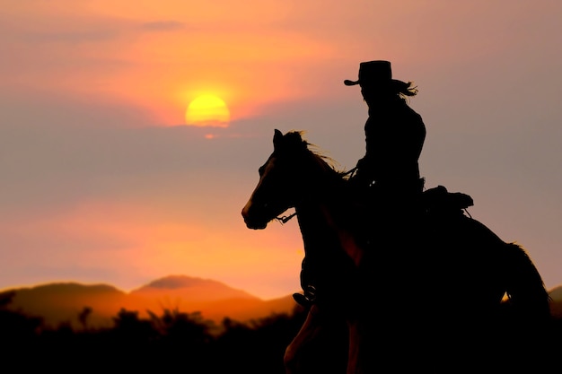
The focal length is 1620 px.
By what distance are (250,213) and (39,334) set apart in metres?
5.49

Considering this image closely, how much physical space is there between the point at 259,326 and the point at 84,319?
263 centimetres

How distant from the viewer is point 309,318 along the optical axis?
20266 millimetres

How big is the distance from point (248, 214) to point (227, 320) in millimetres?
4999

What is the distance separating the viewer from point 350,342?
19641 millimetres

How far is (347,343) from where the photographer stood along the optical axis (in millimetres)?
20359

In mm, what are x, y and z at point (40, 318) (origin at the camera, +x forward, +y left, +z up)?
(24125, 3568, -1961)

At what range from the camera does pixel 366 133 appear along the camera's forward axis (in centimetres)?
2062

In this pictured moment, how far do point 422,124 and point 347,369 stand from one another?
340cm

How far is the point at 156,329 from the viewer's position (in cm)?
2441

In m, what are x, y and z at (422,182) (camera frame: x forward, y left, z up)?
(20.67, -1.80, 0.06)

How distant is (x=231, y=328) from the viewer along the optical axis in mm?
24531

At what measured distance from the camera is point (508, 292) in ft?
68.1

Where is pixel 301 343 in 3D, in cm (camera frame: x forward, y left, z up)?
(2003, -25, -194)

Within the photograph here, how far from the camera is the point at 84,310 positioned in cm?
2405

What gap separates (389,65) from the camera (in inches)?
818
